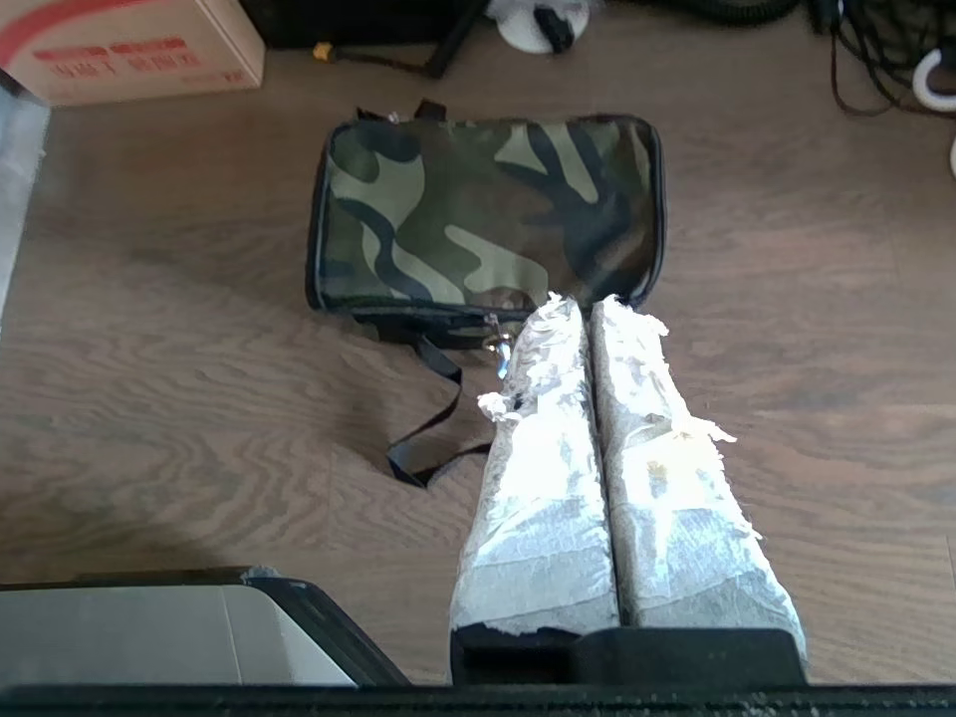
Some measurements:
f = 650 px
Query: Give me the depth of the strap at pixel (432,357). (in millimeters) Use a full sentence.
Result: In this image, the depth of the strap at pixel (432,357) is roughly 593 millimeters.
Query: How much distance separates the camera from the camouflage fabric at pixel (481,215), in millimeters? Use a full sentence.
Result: From the viewpoint of this photo, the camouflage fabric at pixel (481,215) is 573 millimeters away.
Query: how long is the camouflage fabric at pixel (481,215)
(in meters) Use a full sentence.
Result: Lengthwise, the camouflage fabric at pixel (481,215) comes in at around 0.304 meters.
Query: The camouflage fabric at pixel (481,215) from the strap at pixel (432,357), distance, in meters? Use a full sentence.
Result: From the camouflage fabric at pixel (481,215) to the strap at pixel (432,357) it is 0.135 meters.
